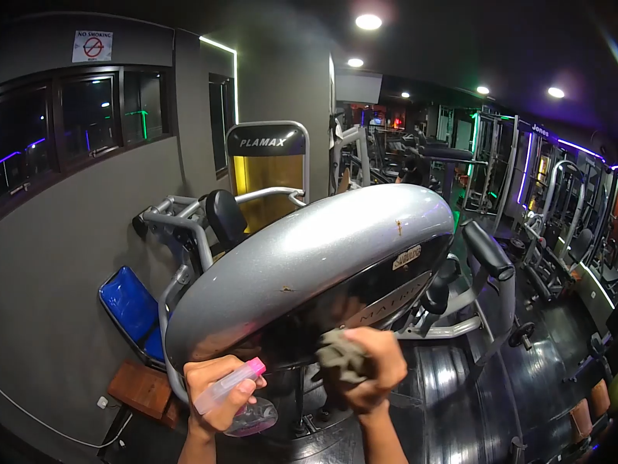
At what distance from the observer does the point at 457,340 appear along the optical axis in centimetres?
153.3

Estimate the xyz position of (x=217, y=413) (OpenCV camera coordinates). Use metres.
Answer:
(-0.085, 0.174, 0.165)

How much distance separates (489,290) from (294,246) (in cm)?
182.5

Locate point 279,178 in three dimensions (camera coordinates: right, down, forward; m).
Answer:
(-0.214, -0.389, 1.683)

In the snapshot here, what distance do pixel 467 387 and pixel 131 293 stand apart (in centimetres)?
247.4

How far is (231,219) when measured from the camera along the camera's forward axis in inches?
46.95

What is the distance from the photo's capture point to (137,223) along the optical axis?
1.271 metres

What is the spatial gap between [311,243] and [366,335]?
4.73 inches

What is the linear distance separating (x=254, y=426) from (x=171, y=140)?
186.3cm

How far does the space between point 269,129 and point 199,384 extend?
161.8 centimetres

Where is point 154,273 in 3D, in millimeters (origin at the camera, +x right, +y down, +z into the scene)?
(-1086, 292, 1403)

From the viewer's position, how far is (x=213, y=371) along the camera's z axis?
0.196m

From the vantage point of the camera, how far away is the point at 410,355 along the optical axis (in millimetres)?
1453

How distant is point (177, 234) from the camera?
119.0 cm

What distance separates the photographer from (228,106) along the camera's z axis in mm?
2523

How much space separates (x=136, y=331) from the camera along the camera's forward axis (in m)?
1.154

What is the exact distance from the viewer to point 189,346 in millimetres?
233
